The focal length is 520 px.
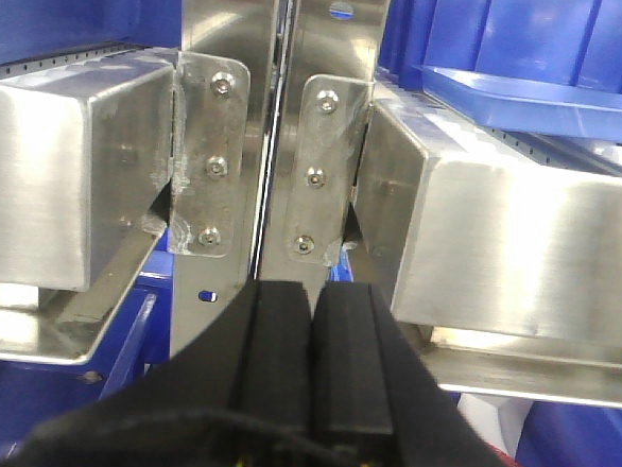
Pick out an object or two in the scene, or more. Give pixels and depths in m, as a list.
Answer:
- riveted steel brackets (213, 165): 0.296 m

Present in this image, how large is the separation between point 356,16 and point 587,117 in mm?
276

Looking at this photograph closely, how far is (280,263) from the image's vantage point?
356 millimetres

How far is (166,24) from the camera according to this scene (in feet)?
2.290

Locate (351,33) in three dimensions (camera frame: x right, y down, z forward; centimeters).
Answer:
(2.3, -11.5, 29.7)

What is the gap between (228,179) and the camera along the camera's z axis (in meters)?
0.299

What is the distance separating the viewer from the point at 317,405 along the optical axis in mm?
76

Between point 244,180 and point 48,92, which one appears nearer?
point 48,92

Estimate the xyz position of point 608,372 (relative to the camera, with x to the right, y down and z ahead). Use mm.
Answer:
(146, 68, 266)

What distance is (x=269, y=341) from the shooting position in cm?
8.9

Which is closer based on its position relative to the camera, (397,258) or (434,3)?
(397,258)

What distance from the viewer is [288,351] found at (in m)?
0.087

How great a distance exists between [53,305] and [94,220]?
0.237 ft

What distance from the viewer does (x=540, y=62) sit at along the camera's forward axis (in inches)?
28.70

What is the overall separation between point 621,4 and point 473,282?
69.7cm

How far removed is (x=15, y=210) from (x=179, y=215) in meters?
0.157

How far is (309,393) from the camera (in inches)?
3.12

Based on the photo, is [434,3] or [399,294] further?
[434,3]
